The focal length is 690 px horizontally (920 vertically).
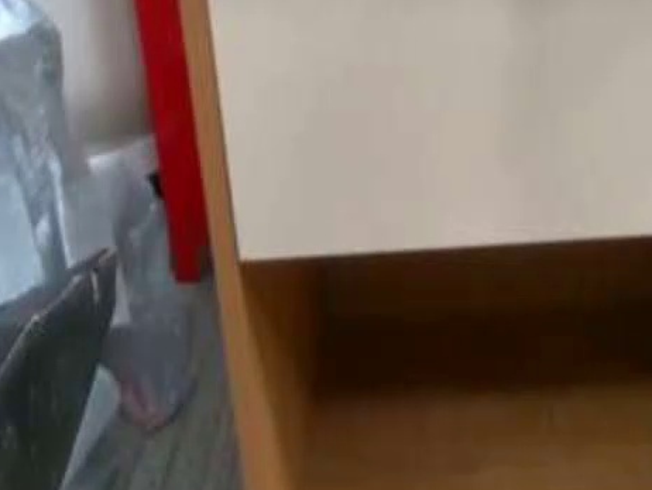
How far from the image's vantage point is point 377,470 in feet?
1.75

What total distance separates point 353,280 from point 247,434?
0.30m

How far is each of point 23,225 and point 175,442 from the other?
0.21 metres

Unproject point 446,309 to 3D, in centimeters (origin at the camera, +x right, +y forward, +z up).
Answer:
(11.7, 67.3, -4.7)

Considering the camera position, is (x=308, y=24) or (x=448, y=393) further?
(x=448, y=393)

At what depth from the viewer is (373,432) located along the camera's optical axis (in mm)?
564

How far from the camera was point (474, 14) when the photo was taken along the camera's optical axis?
0.29m

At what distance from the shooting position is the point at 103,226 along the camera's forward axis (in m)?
0.68

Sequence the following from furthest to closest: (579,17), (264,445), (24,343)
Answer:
(264,445)
(579,17)
(24,343)

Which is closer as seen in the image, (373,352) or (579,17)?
(579,17)

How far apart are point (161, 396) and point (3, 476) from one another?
2.124ft

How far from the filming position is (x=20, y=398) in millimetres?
95

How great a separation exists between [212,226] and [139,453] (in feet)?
1.33

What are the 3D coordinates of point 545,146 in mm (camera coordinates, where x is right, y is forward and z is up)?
(97, 307, 33)

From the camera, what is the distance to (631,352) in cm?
60.0

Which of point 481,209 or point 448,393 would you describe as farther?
point 448,393

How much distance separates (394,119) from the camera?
309 mm

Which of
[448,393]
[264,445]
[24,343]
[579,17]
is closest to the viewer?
[24,343]

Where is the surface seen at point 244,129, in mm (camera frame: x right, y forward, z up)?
(-37, 318, 40)

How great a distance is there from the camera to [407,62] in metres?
0.30

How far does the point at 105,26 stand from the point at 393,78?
0.70 m

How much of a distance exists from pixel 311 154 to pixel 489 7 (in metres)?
0.09

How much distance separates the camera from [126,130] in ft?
3.22
